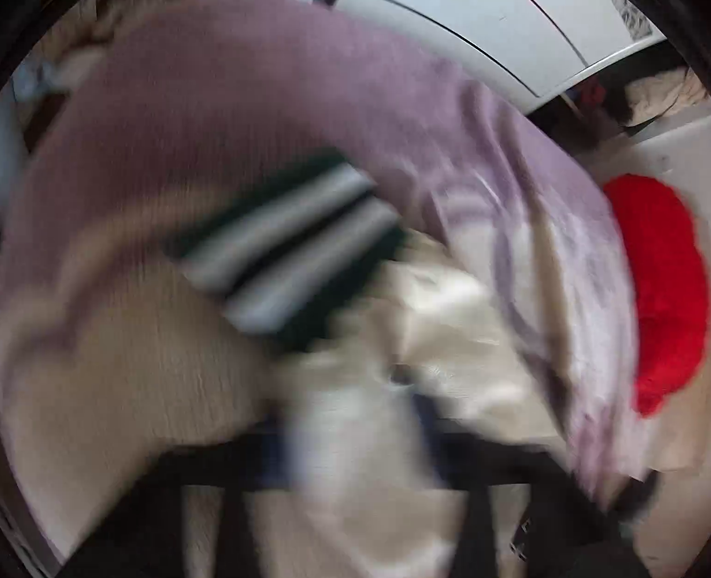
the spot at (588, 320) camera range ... 27.4 centimetres
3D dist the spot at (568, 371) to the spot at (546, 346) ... 5.4 centimetres
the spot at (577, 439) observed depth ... 22.5 centimetres
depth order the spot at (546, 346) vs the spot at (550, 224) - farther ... the spot at (550, 224)
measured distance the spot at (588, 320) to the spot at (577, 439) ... 15.1 centimetres
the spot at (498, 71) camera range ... 75.8 centimetres
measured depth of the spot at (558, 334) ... 21.7 centimetres
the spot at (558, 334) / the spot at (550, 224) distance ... 12.5 centimetres
